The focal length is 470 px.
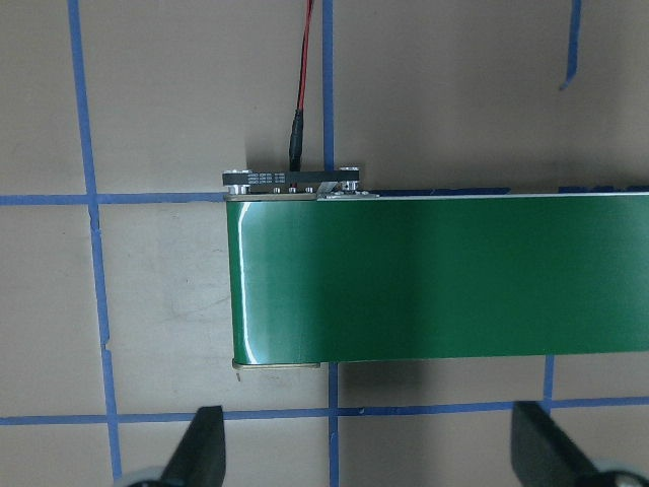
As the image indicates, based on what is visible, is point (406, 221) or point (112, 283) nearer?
point (406, 221)

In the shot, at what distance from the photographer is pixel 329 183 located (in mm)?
451

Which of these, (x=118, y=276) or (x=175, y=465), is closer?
(x=175, y=465)

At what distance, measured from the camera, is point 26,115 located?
45.7 cm

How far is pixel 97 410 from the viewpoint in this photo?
510 millimetres

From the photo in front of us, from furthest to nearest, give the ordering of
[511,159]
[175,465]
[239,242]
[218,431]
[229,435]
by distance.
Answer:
1. [229,435]
2. [511,159]
3. [239,242]
4. [218,431]
5. [175,465]

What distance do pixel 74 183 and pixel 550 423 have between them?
0.478 metres

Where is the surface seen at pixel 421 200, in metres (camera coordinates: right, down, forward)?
(0.081, -0.037, 0.414)

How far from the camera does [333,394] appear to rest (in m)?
0.518

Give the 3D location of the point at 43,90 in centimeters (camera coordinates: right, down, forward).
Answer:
(-27.8, -14.8, 45.4)

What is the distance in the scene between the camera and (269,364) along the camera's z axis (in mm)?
433

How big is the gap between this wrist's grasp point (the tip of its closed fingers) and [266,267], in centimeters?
26.8

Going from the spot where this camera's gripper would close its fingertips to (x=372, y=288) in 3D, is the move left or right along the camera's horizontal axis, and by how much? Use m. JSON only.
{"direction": "right", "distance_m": 0.028}

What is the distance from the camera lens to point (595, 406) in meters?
0.534

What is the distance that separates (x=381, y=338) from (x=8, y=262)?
387 millimetres

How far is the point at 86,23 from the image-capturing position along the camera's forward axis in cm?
44.5

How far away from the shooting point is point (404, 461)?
535mm

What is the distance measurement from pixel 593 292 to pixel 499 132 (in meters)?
0.180

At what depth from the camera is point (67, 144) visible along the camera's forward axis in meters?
0.463

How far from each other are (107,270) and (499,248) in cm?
38.9

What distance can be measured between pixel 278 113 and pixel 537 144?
0.878 feet

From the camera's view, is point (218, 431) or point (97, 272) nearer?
point (218, 431)

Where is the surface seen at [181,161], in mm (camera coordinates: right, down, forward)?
(-148, -81, 471)

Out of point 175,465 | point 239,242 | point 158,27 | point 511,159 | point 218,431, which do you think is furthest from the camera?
point 511,159

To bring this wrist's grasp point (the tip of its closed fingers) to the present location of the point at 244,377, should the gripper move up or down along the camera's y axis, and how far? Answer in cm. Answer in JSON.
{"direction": "down", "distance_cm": 8.9}

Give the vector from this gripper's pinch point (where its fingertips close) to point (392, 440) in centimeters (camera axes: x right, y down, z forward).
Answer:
(6.0, 16.5, 37.0)

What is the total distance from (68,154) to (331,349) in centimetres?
32.2
